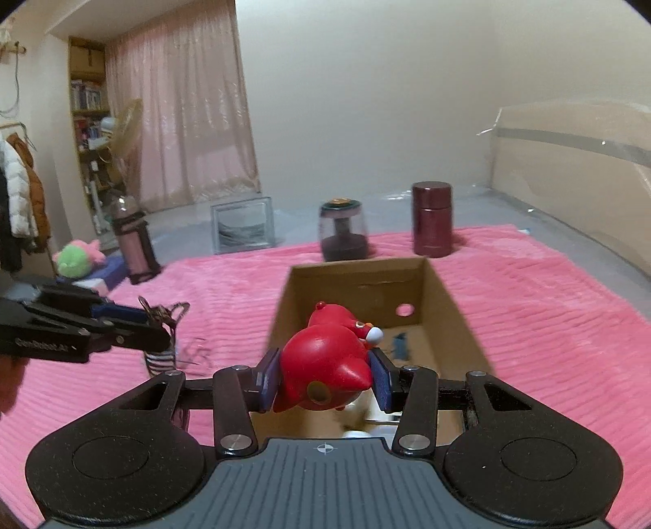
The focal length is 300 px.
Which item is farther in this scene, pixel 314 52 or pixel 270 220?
pixel 314 52

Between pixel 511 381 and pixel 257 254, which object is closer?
pixel 511 381

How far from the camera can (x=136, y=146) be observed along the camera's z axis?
1.984 meters

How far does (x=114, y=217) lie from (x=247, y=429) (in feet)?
3.262

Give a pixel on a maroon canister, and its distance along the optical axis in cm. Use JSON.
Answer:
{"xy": [432, 220], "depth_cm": 73.2}

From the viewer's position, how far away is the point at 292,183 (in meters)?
1.468

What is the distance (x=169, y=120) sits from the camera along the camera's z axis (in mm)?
1927

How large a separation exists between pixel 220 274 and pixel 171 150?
6.055ft

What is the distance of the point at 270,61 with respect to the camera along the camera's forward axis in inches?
46.79

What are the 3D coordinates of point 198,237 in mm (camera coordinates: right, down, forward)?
(-551, -195, 1245)

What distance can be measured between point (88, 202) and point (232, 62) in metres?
1.503

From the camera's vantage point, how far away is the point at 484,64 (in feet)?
3.721

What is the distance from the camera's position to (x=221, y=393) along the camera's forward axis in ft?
0.263

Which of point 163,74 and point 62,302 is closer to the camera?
point 62,302

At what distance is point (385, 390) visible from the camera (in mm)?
104

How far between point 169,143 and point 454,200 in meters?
2.094

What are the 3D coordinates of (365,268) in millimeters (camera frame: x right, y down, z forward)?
(63, -20, 469)

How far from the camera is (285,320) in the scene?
0.397 m
